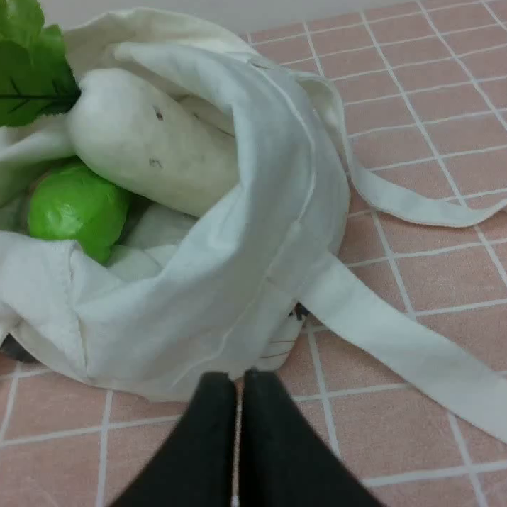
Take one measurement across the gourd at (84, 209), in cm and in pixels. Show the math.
Actual size ≈ 4.8 cm
Endpoints: (33, 190), (124, 225)
Size in the image = √((124 - 33)² + (225 - 190)²) = 97 px
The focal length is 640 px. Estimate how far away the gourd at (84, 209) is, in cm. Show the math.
Depth = focal length × actual size / size in the image = 640 × 4.8 / 97 = 31.7 cm
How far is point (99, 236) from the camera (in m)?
0.313
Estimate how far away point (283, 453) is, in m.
0.086
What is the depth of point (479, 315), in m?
0.294
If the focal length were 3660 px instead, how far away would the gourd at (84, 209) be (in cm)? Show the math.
Depth = focal length × actual size / size in the image = 3660 × 4.8 / 97 = 181.1 cm
